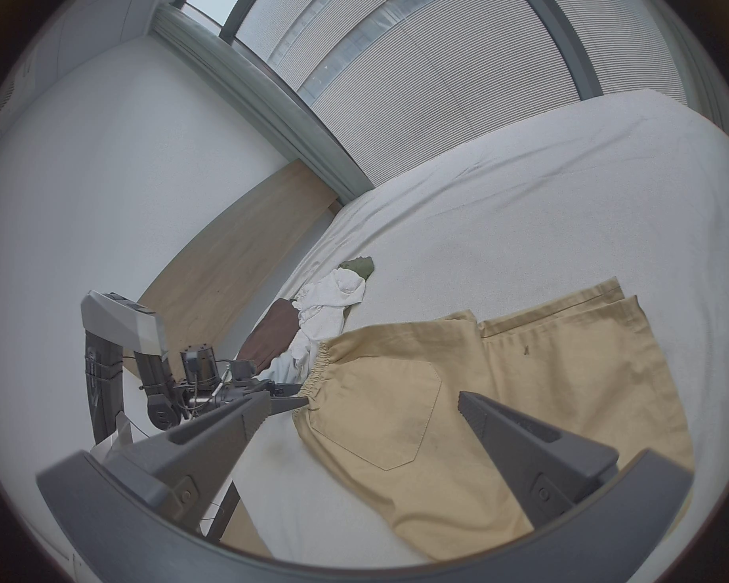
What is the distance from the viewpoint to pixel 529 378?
0.158m

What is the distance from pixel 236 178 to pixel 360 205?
0.739 m

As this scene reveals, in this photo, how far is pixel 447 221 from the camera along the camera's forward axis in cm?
43.6

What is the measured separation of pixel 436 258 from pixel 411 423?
0.295m

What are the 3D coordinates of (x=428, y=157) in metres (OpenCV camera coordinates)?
(0.359, -0.756, 1.006)

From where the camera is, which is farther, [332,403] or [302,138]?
[302,138]

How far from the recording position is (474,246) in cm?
33.2

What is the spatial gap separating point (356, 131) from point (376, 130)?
0.413ft

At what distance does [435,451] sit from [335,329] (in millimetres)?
302

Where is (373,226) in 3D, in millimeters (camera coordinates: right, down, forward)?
(32, -232, 716)

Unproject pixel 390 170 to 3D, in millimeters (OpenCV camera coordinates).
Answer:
(158, -749, 1156)

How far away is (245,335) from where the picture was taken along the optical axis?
0.861m

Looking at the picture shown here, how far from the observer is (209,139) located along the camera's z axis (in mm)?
845

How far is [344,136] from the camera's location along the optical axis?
1.093 meters

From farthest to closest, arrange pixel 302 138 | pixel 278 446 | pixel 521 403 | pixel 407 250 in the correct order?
1. pixel 302 138
2. pixel 407 250
3. pixel 278 446
4. pixel 521 403

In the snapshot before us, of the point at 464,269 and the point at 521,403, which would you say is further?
the point at 464,269

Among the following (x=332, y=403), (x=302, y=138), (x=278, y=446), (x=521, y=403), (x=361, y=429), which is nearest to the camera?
(x=521, y=403)

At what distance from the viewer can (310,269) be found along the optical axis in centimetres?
85.2

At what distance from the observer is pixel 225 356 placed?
78.5 cm

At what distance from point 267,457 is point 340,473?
22.4 cm

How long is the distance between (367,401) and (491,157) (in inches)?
28.50

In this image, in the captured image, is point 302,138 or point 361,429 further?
point 302,138

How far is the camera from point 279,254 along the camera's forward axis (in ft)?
3.381
